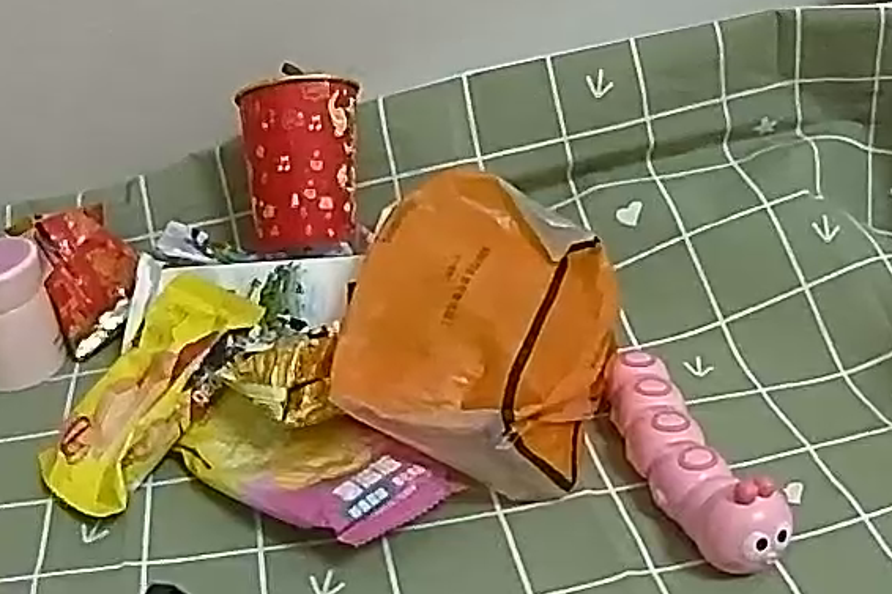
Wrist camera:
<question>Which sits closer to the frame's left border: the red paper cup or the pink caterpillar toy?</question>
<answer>the red paper cup</answer>
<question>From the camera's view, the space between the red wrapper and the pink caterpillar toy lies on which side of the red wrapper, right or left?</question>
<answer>right</answer>
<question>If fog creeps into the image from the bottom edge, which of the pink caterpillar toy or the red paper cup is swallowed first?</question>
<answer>the pink caterpillar toy</answer>
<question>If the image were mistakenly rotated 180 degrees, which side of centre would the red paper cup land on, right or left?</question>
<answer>right</answer>
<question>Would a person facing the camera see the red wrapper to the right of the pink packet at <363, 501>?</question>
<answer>yes</answer>
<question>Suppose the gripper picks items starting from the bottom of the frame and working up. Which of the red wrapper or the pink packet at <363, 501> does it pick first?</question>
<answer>the pink packet</answer>
